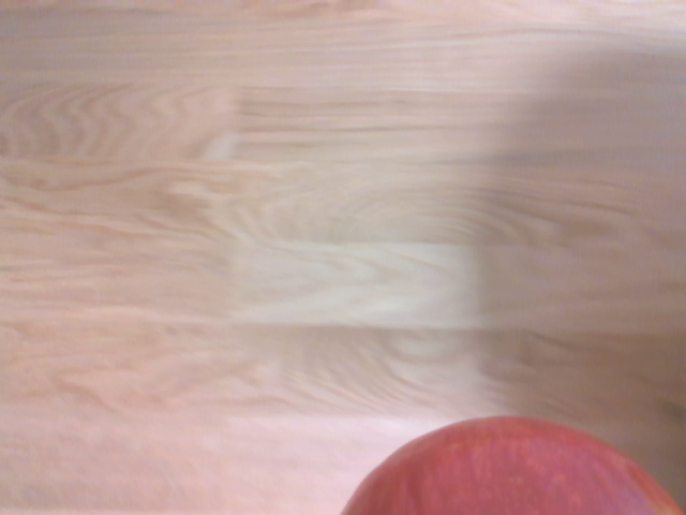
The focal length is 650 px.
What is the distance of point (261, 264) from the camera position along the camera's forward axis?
1.187 feet

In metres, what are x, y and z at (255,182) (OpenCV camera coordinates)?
(-0.051, -0.039, 0.372)

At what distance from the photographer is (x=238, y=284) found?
0.359m

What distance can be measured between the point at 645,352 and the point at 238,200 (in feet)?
0.769

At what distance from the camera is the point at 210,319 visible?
13.99 inches

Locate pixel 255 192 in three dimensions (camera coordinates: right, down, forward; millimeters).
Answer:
(-51, -34, 371)

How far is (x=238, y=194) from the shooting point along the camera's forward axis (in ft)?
1.215

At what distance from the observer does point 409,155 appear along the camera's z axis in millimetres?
375

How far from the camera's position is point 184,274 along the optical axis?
361 mm

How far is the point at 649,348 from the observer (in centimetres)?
34.4

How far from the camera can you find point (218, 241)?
0.365 meters

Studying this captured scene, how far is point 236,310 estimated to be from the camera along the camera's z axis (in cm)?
35.6

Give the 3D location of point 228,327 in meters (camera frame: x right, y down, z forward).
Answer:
(-0.063, 0.042, 0.354)
